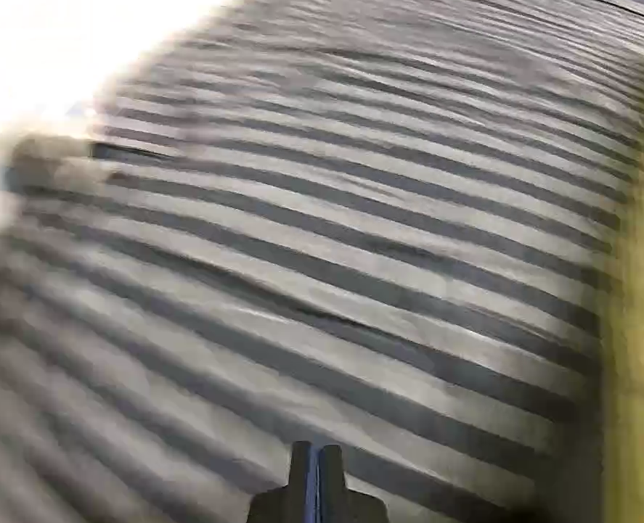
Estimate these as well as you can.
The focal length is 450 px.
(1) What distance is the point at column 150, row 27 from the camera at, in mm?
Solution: About 363 millimetres.
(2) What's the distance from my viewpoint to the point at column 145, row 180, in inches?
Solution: That's 10.7 inches.
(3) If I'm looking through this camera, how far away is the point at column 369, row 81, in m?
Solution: Maybe 0.317 metres.
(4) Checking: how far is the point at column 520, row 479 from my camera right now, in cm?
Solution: 13.4 centimetres.
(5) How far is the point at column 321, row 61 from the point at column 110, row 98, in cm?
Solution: It comes to 18.1 centimetres.
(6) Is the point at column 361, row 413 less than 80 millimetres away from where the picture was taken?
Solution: no
